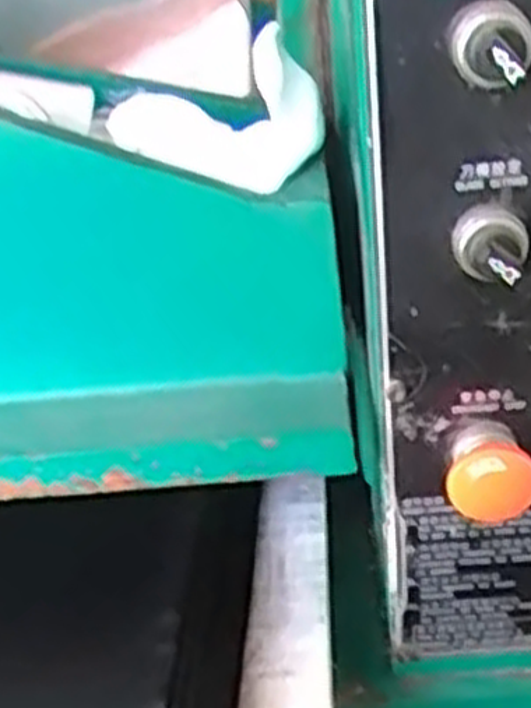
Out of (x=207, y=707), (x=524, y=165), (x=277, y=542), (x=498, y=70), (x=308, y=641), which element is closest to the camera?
(x=498, y=70)

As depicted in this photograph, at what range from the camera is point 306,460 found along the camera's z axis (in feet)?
1.604

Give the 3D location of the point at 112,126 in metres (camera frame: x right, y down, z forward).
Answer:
(-0.075, -0.111, 0.532)

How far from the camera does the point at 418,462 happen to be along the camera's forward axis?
499mm

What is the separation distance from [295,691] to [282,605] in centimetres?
6.3

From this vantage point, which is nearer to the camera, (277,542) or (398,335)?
(398,335)

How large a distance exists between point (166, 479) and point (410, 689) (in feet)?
0.618

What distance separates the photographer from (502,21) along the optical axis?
39.0 cm

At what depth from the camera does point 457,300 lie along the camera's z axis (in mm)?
455

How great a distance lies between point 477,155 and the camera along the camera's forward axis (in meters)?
0.428

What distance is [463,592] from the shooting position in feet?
1.765

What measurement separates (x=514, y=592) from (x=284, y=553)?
0.131 metres

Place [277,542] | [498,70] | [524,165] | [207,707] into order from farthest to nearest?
[277,542]
[207,707]
[524,165]
[498,70]

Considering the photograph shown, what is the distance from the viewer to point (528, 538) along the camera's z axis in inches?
20.44

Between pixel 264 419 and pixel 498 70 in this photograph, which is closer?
pixel 498 70

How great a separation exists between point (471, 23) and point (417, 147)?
51mm

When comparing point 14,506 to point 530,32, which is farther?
point 14,506

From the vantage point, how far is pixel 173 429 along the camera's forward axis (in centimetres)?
50.6

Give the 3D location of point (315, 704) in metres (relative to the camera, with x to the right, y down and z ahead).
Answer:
(0.023, 0.165, 0.501)

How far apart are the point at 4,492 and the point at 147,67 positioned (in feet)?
1.027

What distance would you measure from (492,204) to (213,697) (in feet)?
0.828

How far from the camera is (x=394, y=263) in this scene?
0.452 m

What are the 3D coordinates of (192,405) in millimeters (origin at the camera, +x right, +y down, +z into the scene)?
(-34, 24, 504)
